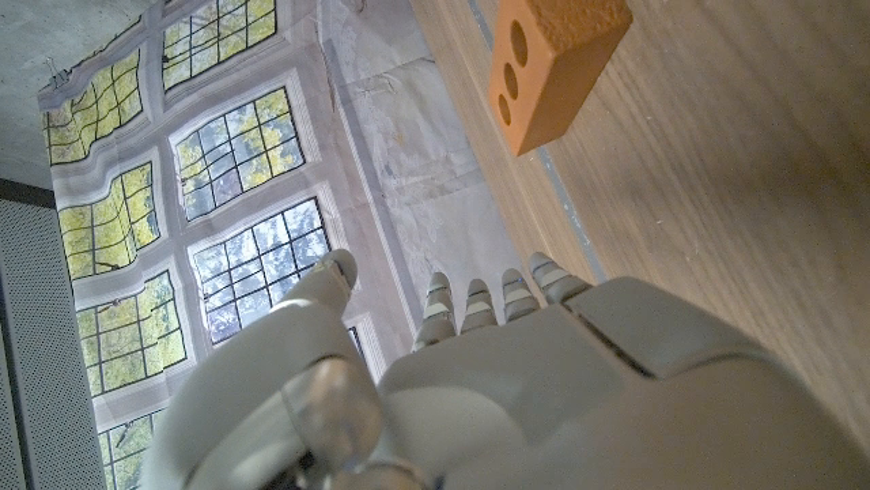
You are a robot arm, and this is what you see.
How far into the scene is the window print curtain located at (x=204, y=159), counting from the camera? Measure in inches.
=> About 23.8 in from the camera.
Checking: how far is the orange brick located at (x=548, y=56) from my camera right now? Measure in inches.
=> Its depth is about 5.4 in.
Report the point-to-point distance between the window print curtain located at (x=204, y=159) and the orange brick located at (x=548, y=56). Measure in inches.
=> Roughly 27.3 in.
